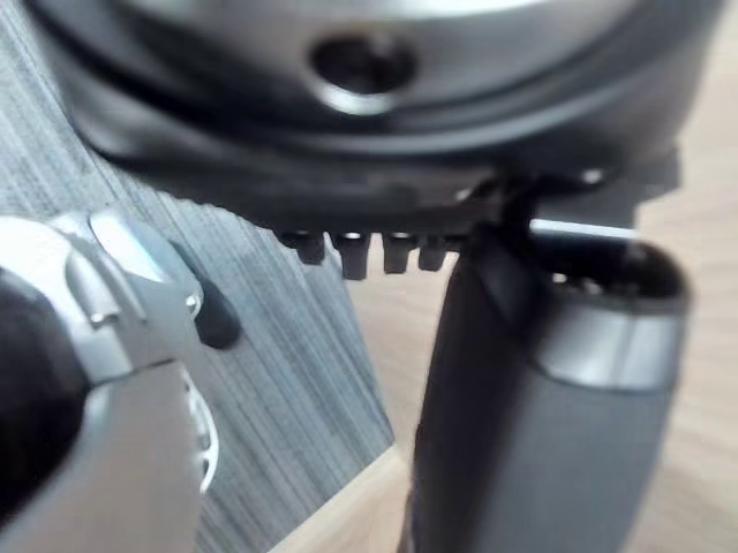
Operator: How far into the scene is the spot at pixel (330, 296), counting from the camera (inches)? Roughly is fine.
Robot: around 24 inches
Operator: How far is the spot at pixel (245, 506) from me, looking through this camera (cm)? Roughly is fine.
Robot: around 56 centimeters
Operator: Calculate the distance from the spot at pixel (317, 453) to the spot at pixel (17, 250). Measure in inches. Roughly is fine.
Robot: around 22 inches
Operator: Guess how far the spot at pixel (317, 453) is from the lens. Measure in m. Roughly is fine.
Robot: around 0.61 meters
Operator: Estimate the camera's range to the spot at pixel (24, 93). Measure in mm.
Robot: around 449 millimeters
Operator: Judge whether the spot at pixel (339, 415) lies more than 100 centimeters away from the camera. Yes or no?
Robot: no
